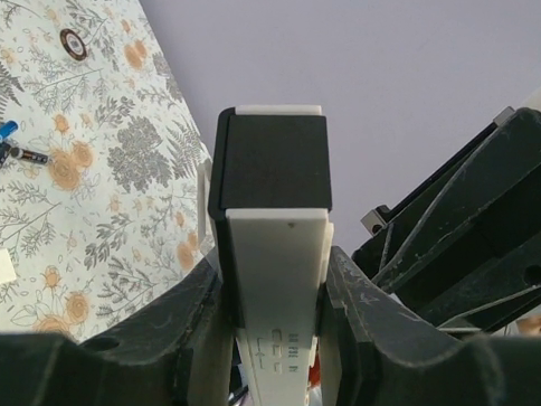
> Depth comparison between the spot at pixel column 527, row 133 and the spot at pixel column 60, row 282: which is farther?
The spot at pixel column 60, row 282.
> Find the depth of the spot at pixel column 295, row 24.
Approximately 78.1 centimeters.
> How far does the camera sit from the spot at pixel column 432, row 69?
Approximately 76.1 centimeters.
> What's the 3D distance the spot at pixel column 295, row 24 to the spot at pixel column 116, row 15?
Approximately 27.8 centimeters.
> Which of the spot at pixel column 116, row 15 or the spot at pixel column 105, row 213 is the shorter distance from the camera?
The spot at pixel column 105, row 213.
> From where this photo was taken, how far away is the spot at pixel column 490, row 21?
Approximately 71.8 centimeters.
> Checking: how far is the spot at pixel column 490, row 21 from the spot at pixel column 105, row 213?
Approximately 62.2 centimeters.
